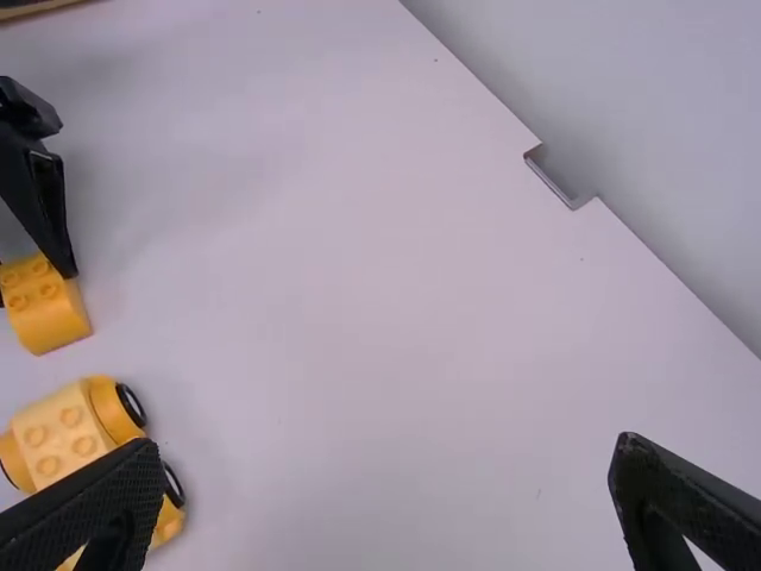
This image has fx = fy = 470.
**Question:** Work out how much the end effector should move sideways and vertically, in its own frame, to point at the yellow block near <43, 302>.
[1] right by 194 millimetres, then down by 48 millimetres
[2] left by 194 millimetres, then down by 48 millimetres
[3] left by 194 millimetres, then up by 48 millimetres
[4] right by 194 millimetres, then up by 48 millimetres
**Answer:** 2

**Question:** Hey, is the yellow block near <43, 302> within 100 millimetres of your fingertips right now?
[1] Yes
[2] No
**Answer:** 2

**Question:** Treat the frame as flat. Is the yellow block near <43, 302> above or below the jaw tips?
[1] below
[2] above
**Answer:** 2

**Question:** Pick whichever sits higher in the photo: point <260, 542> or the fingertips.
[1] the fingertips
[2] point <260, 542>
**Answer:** 1

